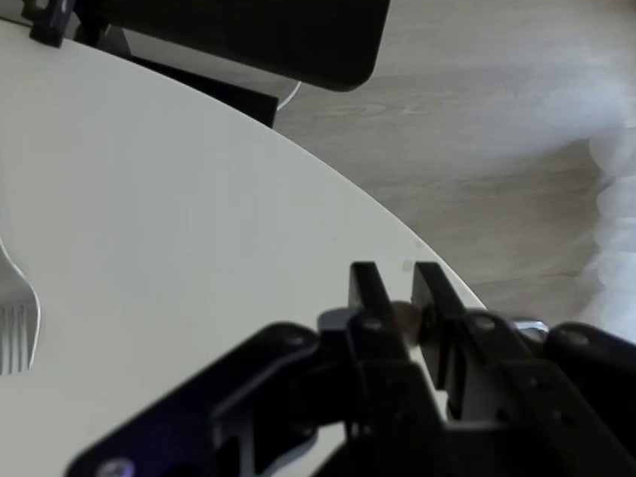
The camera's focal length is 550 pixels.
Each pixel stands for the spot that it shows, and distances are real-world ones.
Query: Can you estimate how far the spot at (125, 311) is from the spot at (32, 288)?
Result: ~56mm.
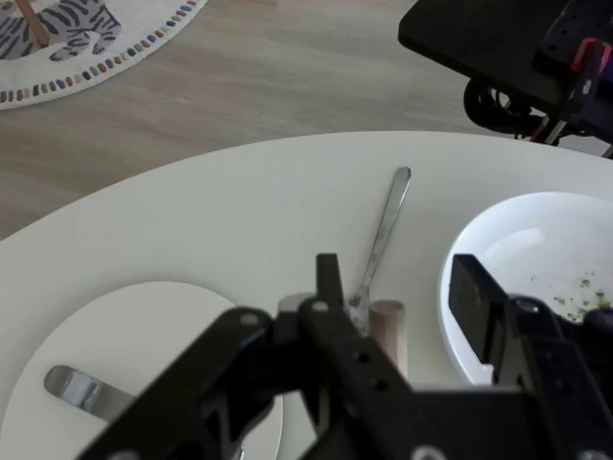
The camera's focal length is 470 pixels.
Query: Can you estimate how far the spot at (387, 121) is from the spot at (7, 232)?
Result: ~1054mm.
